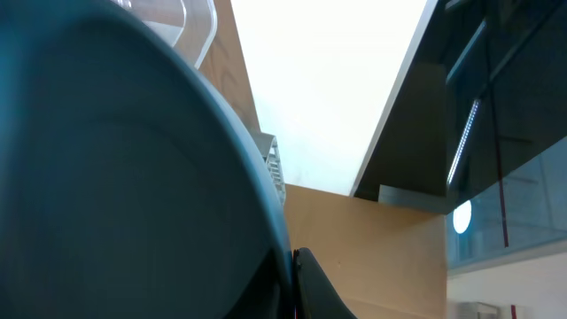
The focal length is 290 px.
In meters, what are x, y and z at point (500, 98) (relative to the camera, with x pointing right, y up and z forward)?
(1.395, 0.398, 1.841)

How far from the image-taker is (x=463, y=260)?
98.02 inches

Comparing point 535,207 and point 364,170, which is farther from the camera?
point 535,207

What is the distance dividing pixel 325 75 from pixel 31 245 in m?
0.61

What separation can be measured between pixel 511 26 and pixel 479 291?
2.13m

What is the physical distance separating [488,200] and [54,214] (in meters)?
2.73

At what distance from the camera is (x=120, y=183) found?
137mm

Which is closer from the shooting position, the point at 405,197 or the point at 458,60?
the point at 405,197

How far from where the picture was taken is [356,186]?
1195mm

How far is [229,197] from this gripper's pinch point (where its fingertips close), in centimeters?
3.4

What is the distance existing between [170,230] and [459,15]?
93.05 inches

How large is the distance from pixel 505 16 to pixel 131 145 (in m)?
2.21

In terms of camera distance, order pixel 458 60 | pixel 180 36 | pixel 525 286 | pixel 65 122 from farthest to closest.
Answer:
pixel 525 286, pixel 458 60, pixel 180 36, pixel 65 122

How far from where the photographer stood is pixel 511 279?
212.3 centimetres

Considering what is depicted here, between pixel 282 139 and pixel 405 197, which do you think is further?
pixel 405 197

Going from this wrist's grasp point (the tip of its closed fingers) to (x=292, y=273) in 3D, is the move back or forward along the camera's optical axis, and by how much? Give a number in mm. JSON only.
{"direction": "back", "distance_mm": 18}

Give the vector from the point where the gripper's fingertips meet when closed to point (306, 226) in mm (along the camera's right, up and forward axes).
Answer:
(94, -250, 1140)

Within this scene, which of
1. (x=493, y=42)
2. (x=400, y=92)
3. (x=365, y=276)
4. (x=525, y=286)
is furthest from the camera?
(x=525, y=286)

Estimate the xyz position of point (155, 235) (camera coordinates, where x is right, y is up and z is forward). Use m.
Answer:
(-0.060, -0.035, 0.134)

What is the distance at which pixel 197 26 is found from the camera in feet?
0.99

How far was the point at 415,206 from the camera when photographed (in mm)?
1404

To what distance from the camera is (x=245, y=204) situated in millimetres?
112

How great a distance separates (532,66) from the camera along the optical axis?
1.67 meters

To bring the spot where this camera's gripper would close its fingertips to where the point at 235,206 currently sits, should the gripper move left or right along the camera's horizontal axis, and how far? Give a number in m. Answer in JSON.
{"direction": "left", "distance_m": 0.019}

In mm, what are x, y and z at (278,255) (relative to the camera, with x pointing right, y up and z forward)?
(-2, -25, 75)

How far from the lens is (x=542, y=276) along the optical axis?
1915 millimetres

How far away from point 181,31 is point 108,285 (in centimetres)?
25.8
